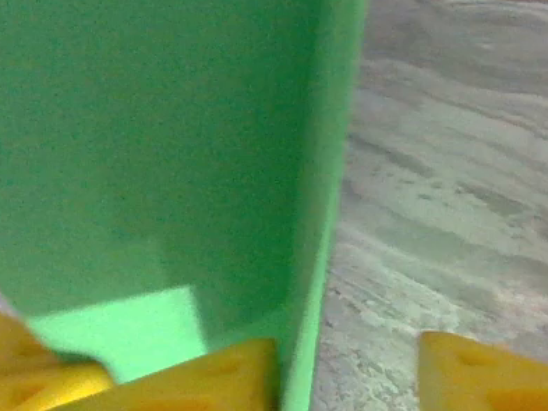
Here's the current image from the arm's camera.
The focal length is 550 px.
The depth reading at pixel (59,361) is 11.3 centimeters.
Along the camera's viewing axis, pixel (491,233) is 10.6 centimeters out.
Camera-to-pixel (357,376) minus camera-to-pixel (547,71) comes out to 5.6 centimeters.
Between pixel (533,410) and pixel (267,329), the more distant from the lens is pixel (267,329).
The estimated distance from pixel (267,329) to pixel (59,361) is 4.0 centimeters.
